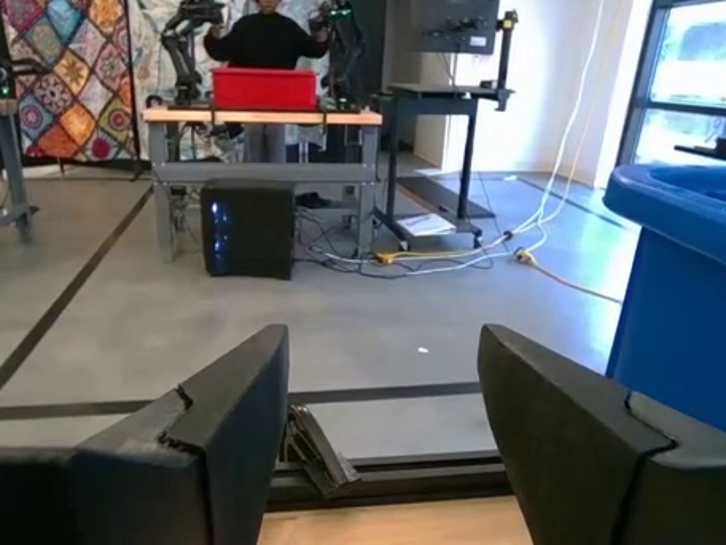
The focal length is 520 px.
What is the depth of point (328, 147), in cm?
306.0
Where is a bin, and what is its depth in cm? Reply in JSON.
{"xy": [725, 345], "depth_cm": 17.8}
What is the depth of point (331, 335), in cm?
221.8
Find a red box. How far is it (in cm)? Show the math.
Position in the image: (250, 90)
Endpoints: (214, 88), (314, 91)
Size in pixels = √((314 - 214)² + (91 - 88)²) = 100 px
True size ≈ 51.9 cm
Distance from the camera = focal length × true size / size in pixels = 520 × 51.9 / 100 = 269.9 cm
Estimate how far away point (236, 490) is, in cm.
7.8
